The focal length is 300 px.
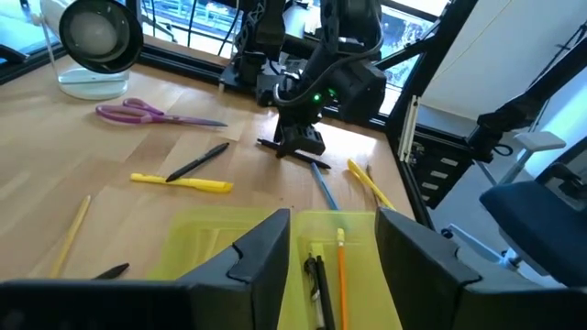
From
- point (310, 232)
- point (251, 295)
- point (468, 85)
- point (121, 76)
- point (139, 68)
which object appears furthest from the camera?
point (468, 85)

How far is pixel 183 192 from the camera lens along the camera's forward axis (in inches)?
16.38

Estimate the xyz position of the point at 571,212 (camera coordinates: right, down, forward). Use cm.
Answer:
(125.8, 20.1, 134.2)

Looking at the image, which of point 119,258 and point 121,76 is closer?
point 119,258

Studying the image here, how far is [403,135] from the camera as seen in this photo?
67.2cm

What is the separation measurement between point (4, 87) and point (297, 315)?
1.881 ft

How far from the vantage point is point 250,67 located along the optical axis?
659 mm

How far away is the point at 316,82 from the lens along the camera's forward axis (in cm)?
42.0

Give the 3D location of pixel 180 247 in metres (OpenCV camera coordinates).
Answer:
(-0.137, 0.093, 0.349)

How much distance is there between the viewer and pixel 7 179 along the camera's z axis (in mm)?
352

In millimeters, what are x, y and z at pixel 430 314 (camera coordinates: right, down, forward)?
(30, 33, 66)

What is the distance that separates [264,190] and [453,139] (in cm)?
55.3

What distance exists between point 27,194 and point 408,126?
665 mm

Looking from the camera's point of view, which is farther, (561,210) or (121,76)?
(561,210)

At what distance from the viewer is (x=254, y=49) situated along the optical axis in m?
0.624

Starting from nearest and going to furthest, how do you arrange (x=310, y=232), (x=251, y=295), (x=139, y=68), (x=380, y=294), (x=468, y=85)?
(x=251, y=295) < (x=380, y=294) < (x=310, y=232) < (x=139, y=68) < (x=468, y=85)

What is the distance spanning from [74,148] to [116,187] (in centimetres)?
9.9

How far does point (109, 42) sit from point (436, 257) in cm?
56.9

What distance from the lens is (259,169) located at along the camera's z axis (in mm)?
502

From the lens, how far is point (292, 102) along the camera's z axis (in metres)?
0.439

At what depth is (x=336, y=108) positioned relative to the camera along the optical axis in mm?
727

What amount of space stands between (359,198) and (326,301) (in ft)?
0.722
